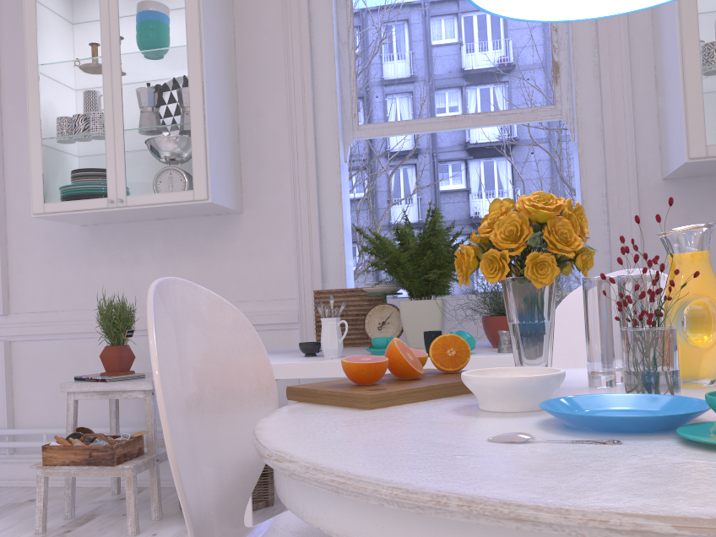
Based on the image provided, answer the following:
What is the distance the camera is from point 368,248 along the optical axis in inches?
108

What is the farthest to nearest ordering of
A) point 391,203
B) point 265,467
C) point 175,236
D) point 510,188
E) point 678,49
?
point 510,188, point 391,203, point 175,236, point 265,467, point 678,49

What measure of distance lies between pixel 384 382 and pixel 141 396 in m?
1.84

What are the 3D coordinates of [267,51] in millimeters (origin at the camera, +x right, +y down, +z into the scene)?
(-415, -991, 3428)

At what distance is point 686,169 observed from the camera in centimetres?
288

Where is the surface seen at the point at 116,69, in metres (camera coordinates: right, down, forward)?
(-1.01, -0.83, 3.13)

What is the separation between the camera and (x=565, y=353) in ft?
6.52

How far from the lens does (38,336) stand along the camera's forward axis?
357 centimetres

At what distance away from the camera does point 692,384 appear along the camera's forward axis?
47.6 inches

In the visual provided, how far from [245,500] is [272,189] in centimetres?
236

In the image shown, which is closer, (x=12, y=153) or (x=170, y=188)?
(x=170, y=188)

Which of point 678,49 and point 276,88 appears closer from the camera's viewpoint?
point 678,49

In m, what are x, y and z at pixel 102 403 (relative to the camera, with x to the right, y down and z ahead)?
(-1.22, 0.64, 3.51)

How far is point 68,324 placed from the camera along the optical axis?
3538 mm

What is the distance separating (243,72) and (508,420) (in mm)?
2802

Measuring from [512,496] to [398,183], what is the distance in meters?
6.15

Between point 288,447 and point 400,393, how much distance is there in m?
0.35

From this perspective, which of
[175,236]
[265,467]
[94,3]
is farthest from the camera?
[175,236]

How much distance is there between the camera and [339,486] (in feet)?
2.29

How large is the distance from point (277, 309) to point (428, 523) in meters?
2.74

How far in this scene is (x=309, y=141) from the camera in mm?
3375

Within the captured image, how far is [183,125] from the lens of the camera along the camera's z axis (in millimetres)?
3062

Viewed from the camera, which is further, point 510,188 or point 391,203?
point 510,188
